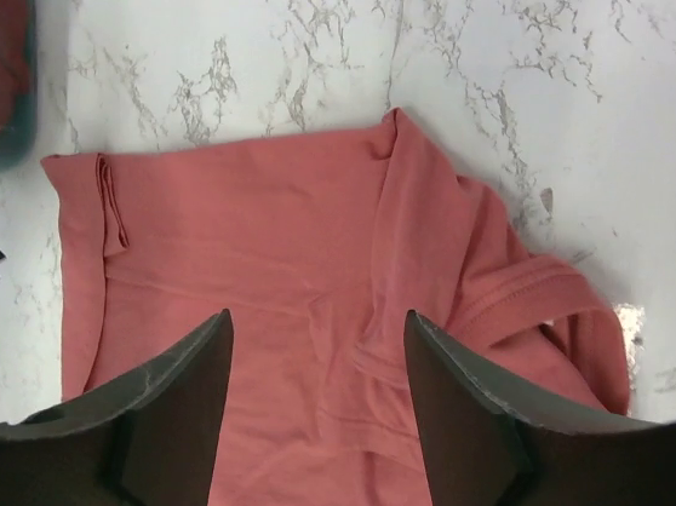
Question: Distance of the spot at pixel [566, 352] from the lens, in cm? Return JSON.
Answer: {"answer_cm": 28}

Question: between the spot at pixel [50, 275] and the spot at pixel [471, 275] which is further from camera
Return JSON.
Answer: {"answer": "spot at pixel [50, 275]"}

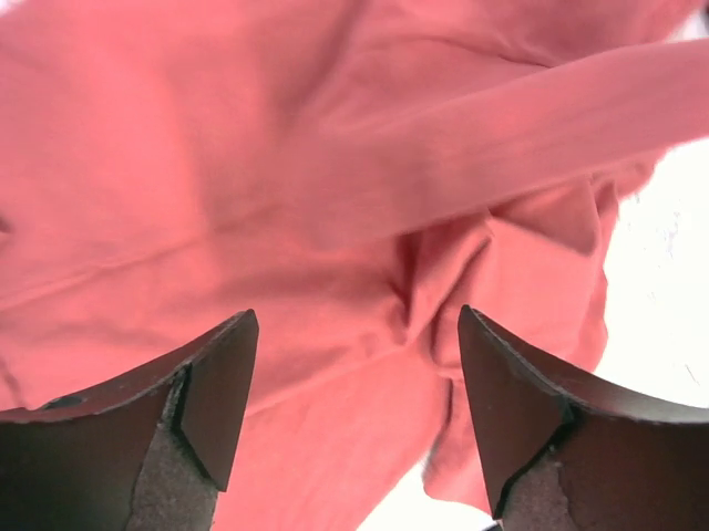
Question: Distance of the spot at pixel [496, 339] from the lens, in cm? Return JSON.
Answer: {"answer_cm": 11}

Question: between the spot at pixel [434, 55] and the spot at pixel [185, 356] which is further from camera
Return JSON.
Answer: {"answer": "spot at pixel [434, 55]"}

